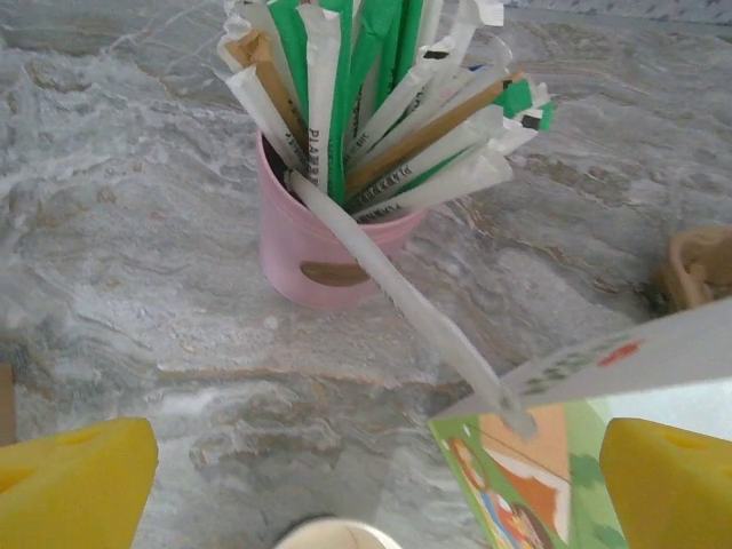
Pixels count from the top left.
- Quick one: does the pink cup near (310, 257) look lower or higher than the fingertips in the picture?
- higher
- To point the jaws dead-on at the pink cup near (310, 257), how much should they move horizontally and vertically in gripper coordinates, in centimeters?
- left by 3.9 cm, then down by 3.3 cm
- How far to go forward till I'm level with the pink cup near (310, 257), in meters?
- 0.174 m
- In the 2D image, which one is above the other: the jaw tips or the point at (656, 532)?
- the jaw tips
